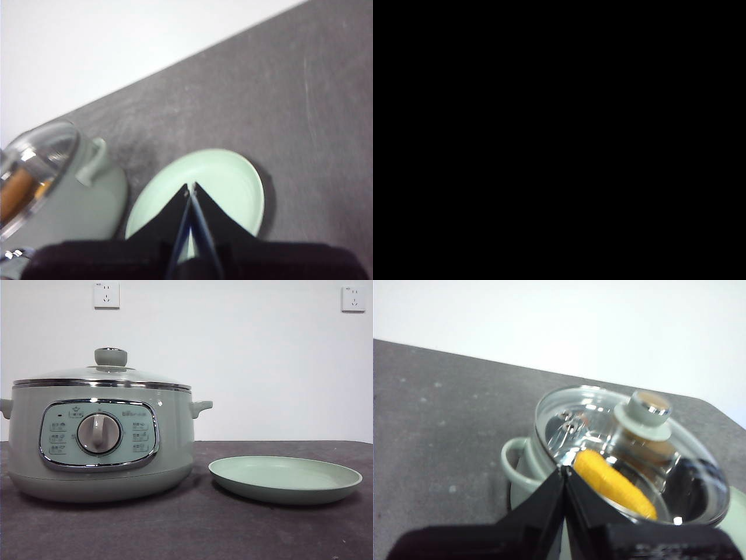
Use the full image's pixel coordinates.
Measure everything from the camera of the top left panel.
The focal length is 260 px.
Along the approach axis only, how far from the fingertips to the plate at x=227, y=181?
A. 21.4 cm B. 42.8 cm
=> A
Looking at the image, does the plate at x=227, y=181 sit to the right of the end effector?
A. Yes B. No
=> A
